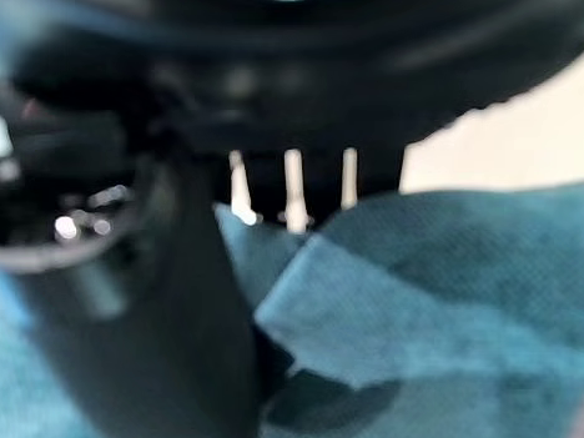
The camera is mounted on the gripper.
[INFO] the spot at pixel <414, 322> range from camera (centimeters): 8.4
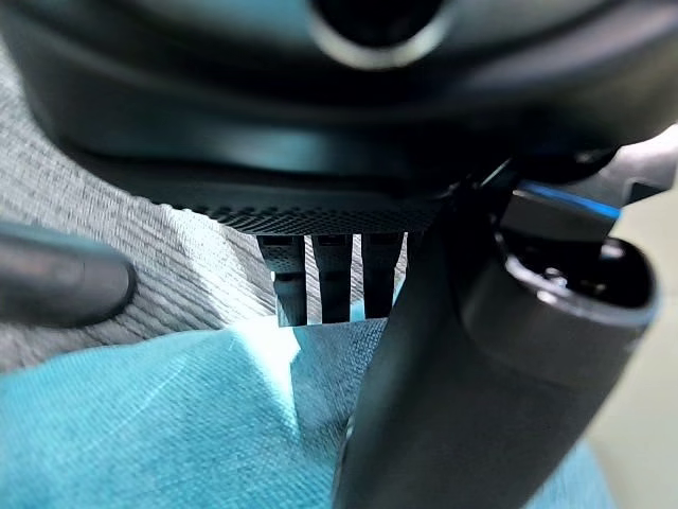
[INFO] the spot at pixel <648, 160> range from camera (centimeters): 5.9
